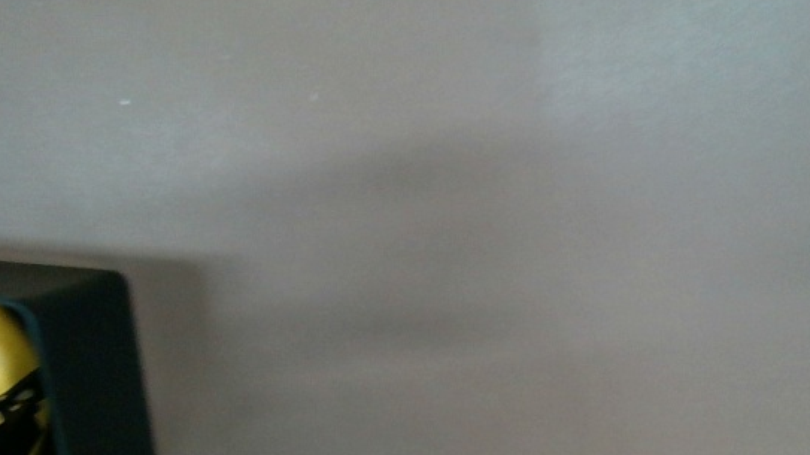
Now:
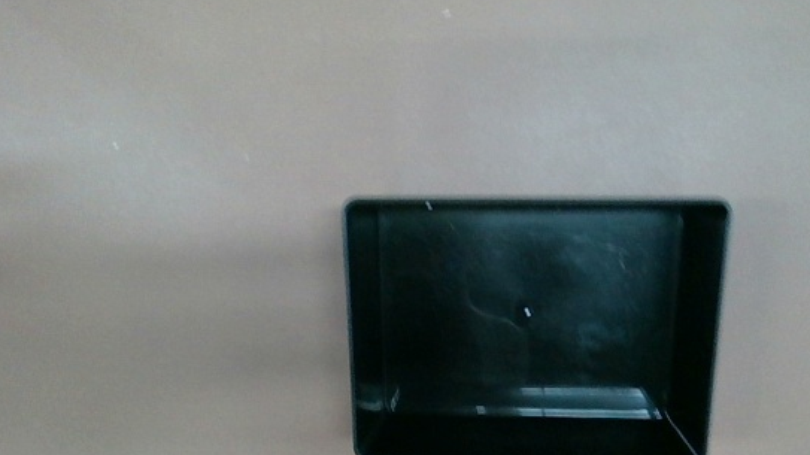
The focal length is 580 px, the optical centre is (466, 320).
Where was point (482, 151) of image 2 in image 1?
[676, 54]
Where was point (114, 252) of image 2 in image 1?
[146, 262]
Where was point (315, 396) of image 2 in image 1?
[437, 430]
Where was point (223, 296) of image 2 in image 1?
[299, 308]
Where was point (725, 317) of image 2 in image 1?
out of view
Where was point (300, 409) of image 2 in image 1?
[418, 448]
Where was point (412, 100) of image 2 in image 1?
out of view
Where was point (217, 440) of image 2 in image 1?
out of view
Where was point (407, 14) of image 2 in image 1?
out of view
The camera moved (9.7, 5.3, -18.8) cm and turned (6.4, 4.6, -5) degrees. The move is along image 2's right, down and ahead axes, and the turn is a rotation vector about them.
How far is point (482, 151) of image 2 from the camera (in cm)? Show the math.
In image 1: (676, 54)
Lens distortion: small
Corrected for the turn = (676, 54) rotated by (-6.4, -4.6, 5) degrees = (635, 150)
Shift in x = 635 - 482 = 153 px
Pixels from centre = 635 - 466 = 169 px
Depth = (focal length × move right - pixels from centre × move ahead) / shift = (580 × 9.7 - 169 × (-18.8)) / 153 = (5626 - (-3177.2)) / 153 = 8803.2 / 153 = 57.5 cm
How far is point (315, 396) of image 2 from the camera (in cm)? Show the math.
In image 1: (437, 430)
Lens distortion: small
Corrected for the turn = (437, 430) rotated by (-6.4, -4.6, 5) degrees = (376, 495)
Shift in y = 495 - 396 = 99 px
Pixels from centre = 495 - 320 = 175 px
Depth = (focal length × move down - pixels from centre × move ahead) / shift = (580 × 5.3 - 175 × (-18.8)) / 99 = (3074 - (-3290)) / 99 = 6364 / 99 = 64.3 cm
